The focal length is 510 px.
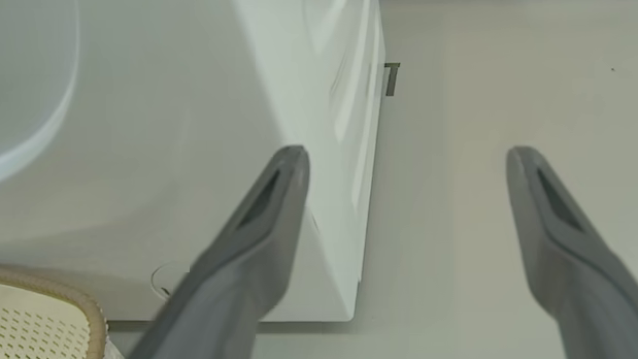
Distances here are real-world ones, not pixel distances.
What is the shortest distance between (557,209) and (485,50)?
0.764 meters

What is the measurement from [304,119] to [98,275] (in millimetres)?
248

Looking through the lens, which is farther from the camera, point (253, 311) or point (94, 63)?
point (94, 63)

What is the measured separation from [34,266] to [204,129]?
251 millimetres

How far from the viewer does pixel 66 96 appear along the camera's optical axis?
0.318m

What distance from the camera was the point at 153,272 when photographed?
45.8 centimetres

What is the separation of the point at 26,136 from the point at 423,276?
0.379m

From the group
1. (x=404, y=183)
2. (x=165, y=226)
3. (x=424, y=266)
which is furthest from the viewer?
(x=404, y=183)

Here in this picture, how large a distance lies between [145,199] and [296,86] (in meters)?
0.138

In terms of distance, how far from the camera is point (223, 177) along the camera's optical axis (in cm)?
35.3

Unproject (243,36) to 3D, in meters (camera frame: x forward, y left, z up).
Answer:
(0.267, 0.039, 0.075)

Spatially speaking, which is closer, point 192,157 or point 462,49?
point 192,157

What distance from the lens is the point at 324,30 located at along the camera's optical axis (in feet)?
1.357

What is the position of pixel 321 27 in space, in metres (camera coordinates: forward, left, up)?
(0.407, -0.002, 0.125)

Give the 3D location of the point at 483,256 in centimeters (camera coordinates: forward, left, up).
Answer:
(53.7, -18.0, -8.4)

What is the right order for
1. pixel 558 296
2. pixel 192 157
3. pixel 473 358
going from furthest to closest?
pixel 473 358 → pixel 192 157 → pixel 558 296

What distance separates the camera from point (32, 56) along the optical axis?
0.317 meters

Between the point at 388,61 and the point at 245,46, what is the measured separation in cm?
58.4

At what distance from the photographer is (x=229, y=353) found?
0.245 ft

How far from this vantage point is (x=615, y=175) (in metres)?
0.567

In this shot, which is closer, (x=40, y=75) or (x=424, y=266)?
(x=40, y=75)

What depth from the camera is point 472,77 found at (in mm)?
749

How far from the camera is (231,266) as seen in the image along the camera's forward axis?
0.277ft
